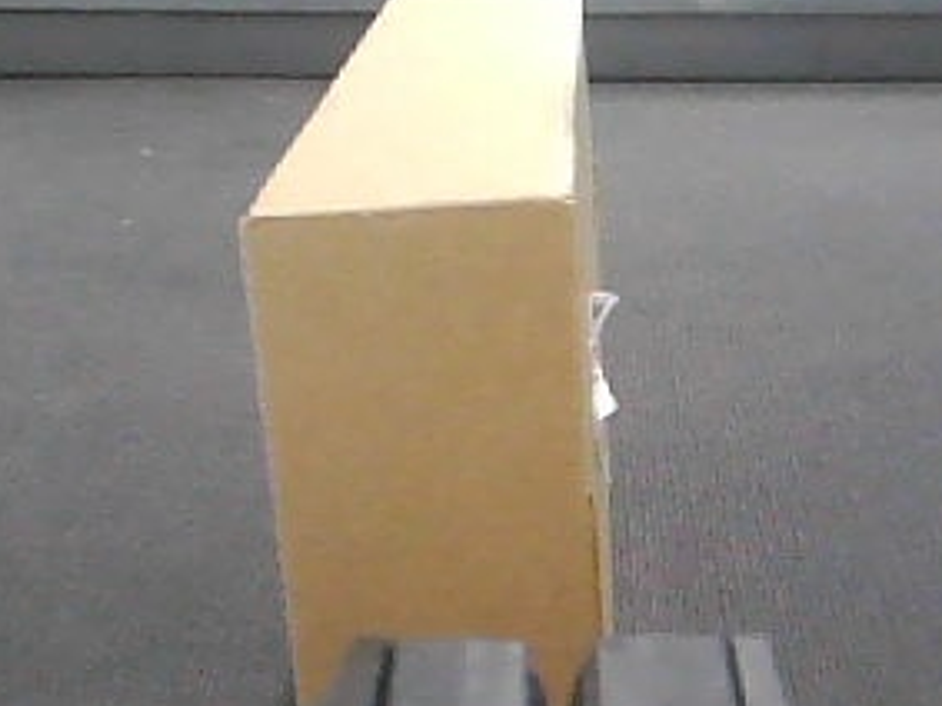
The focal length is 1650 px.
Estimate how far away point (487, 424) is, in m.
0.300
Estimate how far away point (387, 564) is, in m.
0.327
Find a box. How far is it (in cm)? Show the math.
Position in the image: (421, 231)
Endpoints: (257, 363), (590, 346)
Size in pixels = √((590 - 257)² + (363 - 346)²) = 333 px
True size ≈ 5.9 cm
Distance from the camera = focal length × true size / size in pixels = 1650 × 5.9 / 333 = 29.2 cm
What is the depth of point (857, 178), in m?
0.805
